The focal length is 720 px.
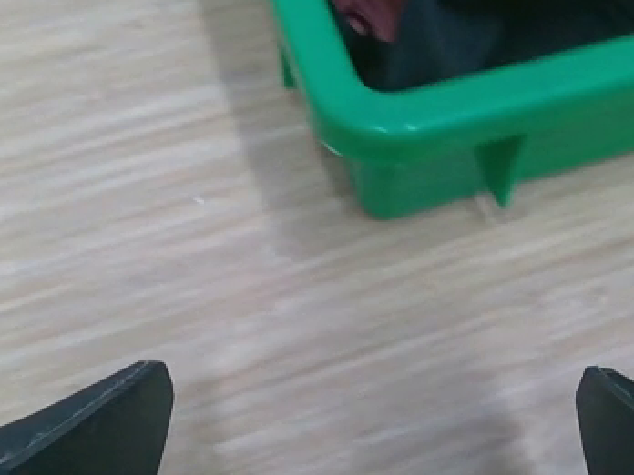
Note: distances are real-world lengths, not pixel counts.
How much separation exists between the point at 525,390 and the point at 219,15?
164mm

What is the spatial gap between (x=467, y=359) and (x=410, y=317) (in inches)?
0.77

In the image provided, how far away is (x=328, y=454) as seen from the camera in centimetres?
17.9

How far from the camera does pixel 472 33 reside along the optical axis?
189mm

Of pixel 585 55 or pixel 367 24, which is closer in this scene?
pixel 585 55

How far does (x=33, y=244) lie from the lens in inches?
8.40

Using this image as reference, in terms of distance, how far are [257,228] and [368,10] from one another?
0.253 feet

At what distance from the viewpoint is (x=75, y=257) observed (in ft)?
0.691

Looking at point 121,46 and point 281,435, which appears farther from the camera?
point 121,46

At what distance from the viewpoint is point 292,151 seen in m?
0.227

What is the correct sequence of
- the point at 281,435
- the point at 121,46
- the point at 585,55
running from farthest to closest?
the point at 121,46 → the point at 281,435 → the point at 585,55

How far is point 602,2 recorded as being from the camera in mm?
194

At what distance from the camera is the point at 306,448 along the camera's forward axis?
0.590ft

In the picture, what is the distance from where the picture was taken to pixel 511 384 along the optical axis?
0.610 ft

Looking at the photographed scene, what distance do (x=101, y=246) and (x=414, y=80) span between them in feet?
0.330

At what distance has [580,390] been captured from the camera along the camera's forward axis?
0.479 ft

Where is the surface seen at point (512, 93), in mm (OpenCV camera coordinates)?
(43, -31, 157)

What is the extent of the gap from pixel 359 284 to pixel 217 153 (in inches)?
2.47

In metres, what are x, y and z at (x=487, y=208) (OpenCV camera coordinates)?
(0.052, -0.009, 0.214)

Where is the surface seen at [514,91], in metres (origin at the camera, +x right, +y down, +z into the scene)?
(0.044, -0.032, 0.157)

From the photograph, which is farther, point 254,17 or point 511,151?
point 254,17

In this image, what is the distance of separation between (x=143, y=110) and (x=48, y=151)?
32 mm

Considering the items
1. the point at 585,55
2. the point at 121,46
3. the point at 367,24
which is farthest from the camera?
the point at 121,46
